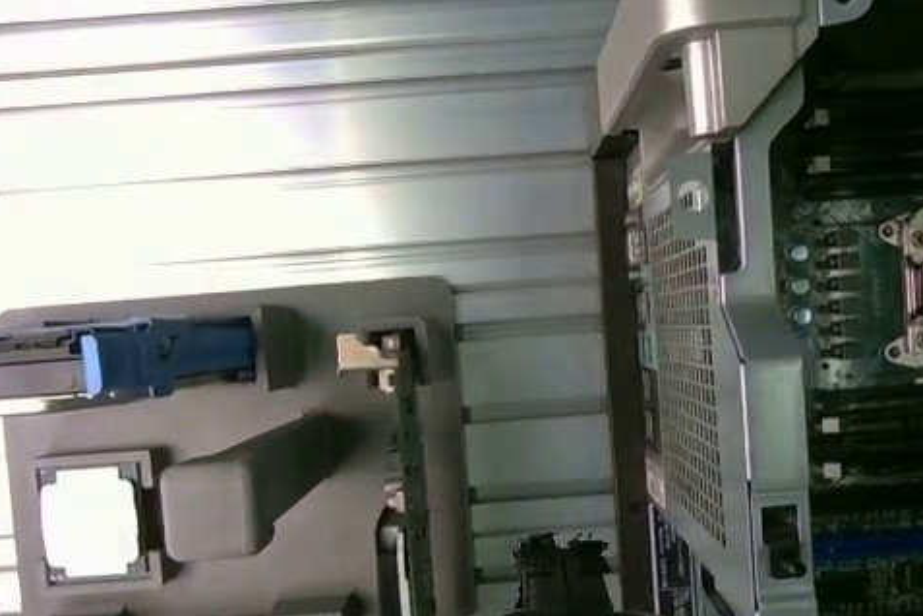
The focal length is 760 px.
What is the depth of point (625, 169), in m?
0.348
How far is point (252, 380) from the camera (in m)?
0.325
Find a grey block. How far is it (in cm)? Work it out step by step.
Position in the image: (225, 498)
Edge pixels: (235, 446), (270, 541)
Apparent span = sqrt((270 - 235)**2 + (541 - 446)**2) = 101 px
True span ~ 3.1 cm
Distance = focal length * true span / apparent span = 760 * 3.1 / 101 = 23.3 cm
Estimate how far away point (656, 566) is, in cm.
35.5
